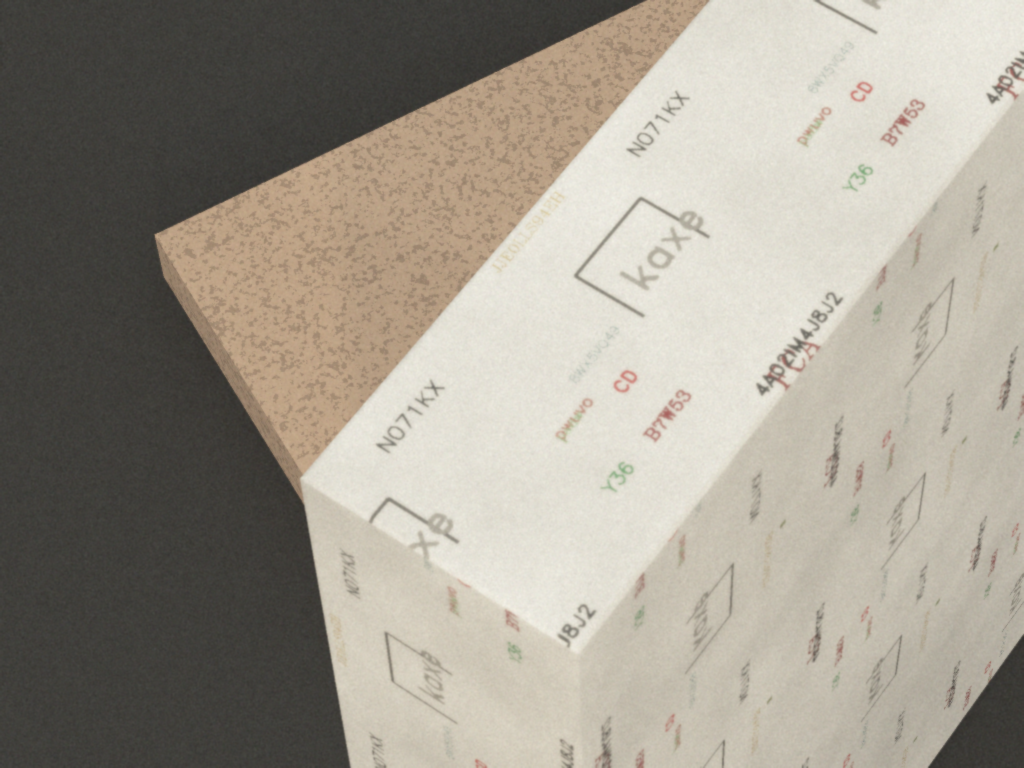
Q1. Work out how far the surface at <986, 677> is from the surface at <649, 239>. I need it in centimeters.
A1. 31.5 cm.

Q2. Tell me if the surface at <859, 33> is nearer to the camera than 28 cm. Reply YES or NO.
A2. NO.

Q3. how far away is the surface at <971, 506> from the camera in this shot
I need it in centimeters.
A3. 73.6 cm.

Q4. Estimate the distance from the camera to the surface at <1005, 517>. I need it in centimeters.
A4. 77.4 cm.

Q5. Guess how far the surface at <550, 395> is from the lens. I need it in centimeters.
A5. 56.2 cm.

